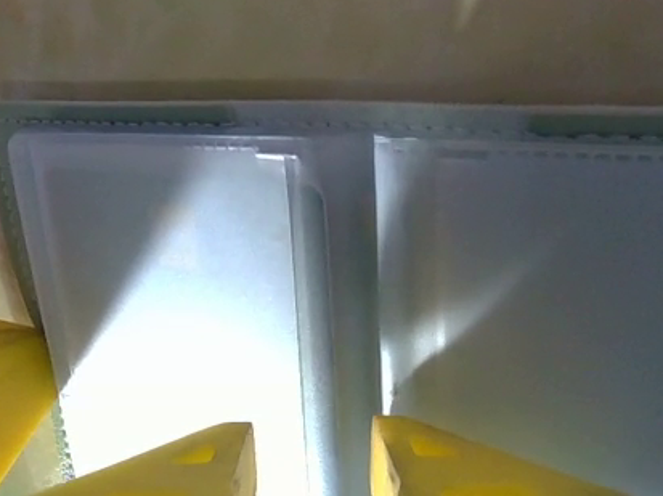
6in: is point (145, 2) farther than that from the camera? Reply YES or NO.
NO.
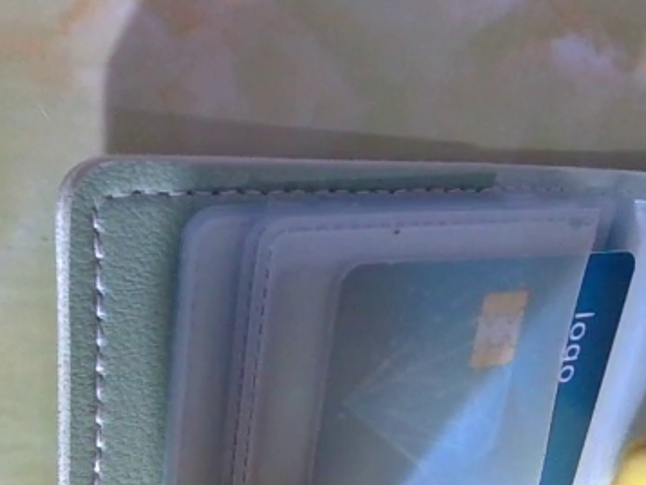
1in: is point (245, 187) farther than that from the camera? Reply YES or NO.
YES.
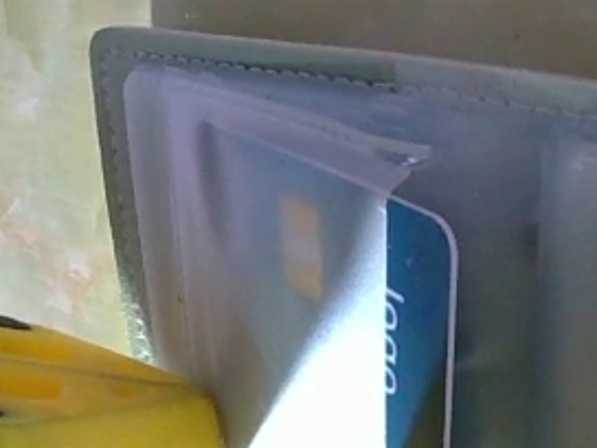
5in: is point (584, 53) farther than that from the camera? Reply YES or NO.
NO.
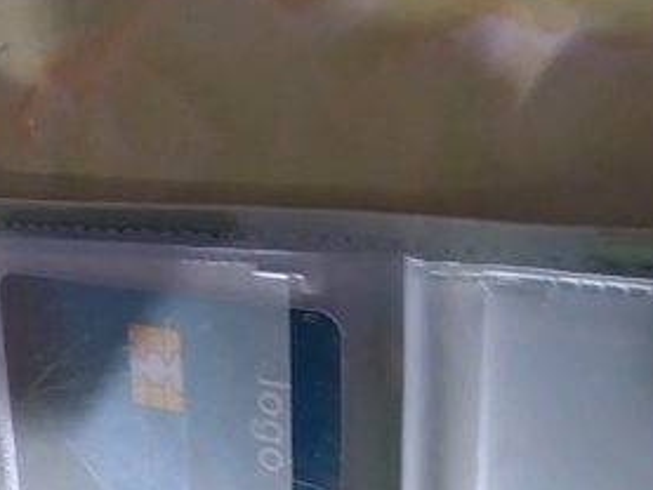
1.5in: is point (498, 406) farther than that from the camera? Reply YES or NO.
YES.
